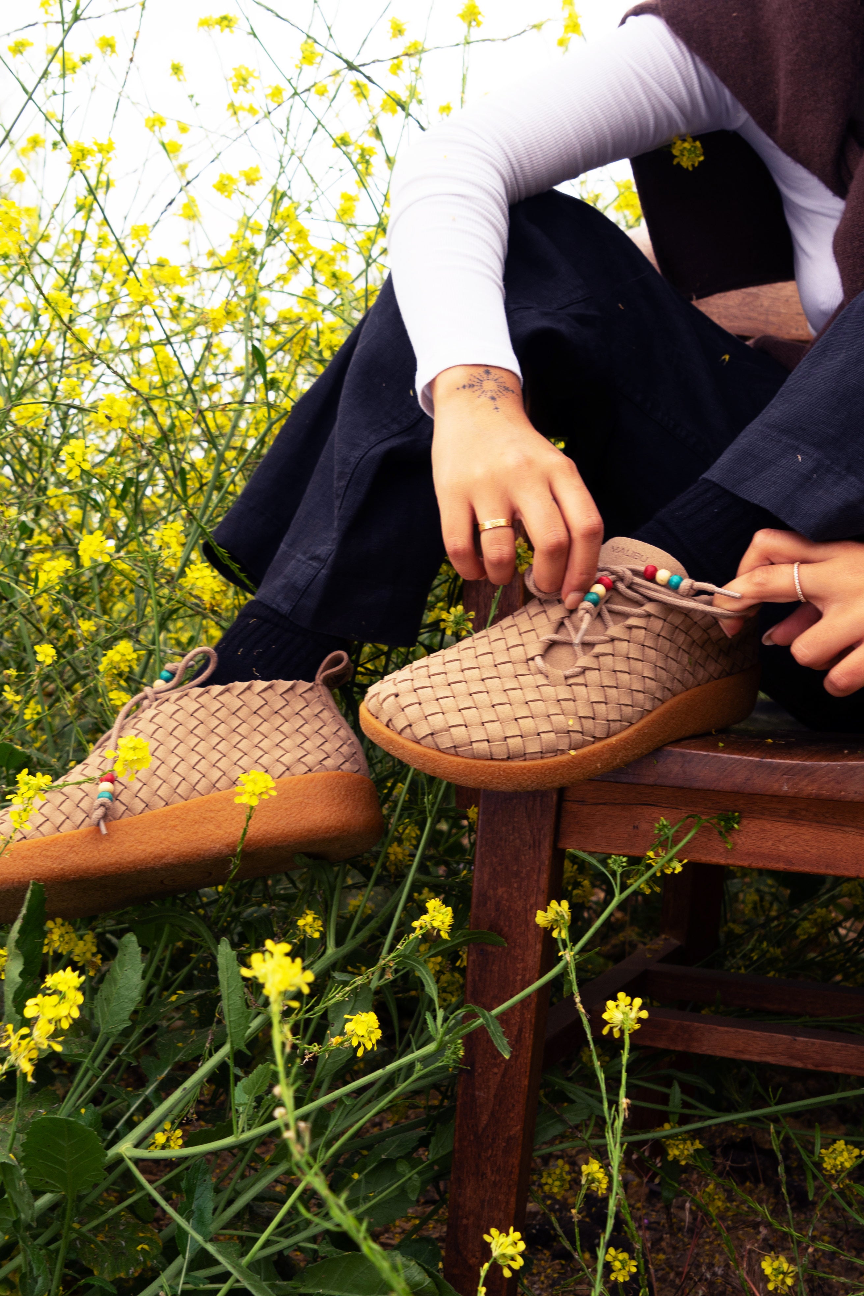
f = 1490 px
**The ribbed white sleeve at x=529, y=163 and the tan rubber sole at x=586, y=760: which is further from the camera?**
the ribbed white sleeve

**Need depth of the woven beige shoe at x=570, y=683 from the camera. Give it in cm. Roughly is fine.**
90 centimetres

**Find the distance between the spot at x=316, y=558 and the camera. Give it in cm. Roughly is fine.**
102 centimetres

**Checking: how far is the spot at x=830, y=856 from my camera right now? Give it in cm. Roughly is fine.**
89 centimetres

